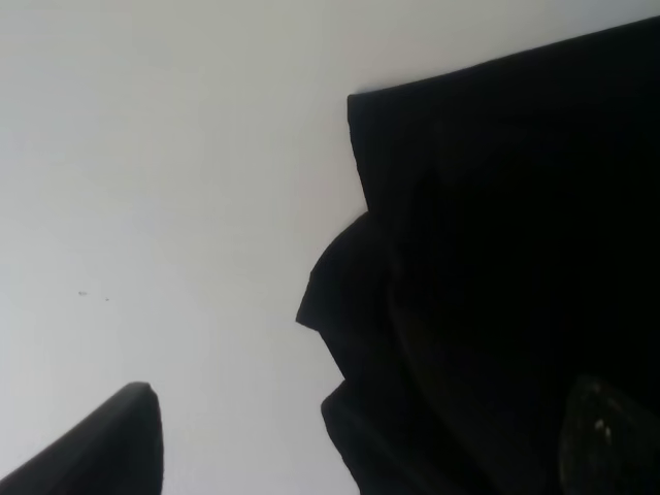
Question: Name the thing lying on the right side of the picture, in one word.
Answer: Cloth

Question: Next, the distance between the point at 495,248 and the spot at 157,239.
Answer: 128 mm

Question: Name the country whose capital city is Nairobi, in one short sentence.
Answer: Nairobi is the capital of Kenya.

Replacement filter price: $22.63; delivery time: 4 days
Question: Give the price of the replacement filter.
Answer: $22.63

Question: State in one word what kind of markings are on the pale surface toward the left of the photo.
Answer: Specks

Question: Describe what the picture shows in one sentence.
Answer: A dark, folded piece of fabric lies on a plain pale surface, with dark gripper fingers visible at the bottom corners.

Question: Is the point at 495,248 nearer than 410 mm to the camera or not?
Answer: yes

